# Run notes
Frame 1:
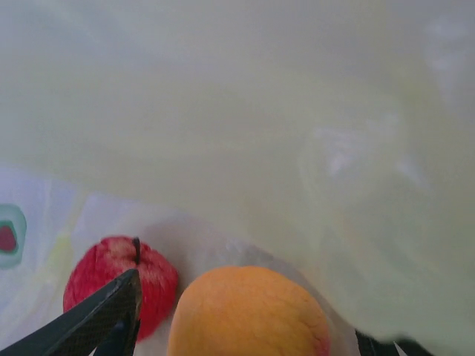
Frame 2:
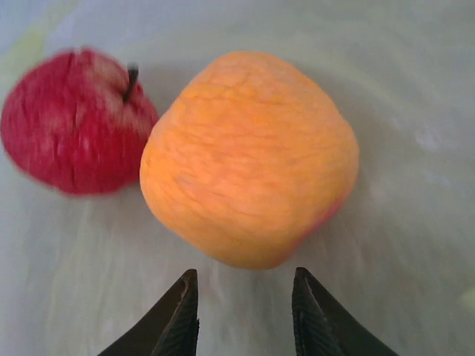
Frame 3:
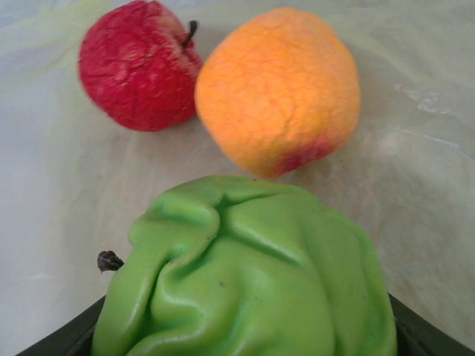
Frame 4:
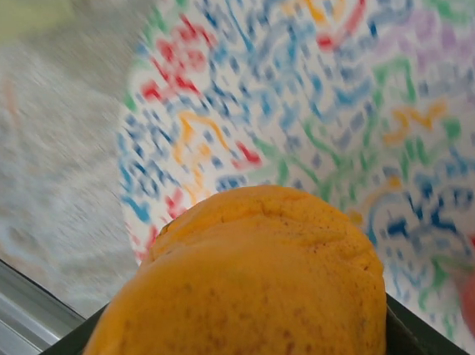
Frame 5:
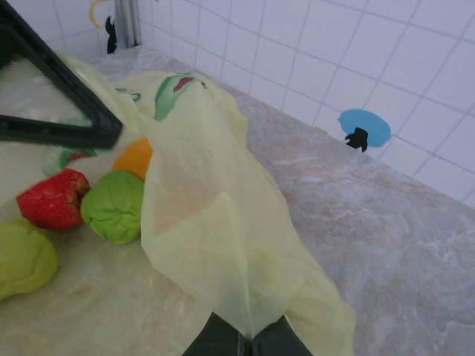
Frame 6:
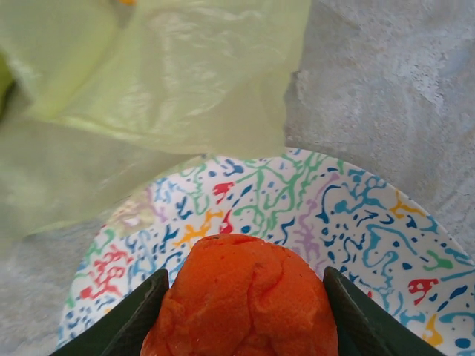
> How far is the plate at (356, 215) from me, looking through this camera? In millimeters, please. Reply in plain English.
163 mm.
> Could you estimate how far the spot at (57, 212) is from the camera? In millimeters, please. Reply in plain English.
About 220 mm.
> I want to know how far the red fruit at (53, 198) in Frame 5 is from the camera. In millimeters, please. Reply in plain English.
Depth: 276 mm.
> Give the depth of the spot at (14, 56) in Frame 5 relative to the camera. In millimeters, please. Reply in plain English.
Roughly 128 mm from the viewpoint.
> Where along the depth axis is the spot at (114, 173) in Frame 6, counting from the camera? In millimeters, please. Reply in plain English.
Approximately 214 mm.
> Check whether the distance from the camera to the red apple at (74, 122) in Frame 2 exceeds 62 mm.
yes
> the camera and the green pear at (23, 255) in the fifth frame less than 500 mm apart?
yes
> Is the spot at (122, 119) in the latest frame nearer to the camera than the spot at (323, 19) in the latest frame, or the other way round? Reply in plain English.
The spot at (122, 119) in the latest frame is in front.
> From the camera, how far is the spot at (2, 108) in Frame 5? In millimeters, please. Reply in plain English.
Maybe 129 mm.
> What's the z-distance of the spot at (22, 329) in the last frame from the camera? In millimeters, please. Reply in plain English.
That's 209 mm.
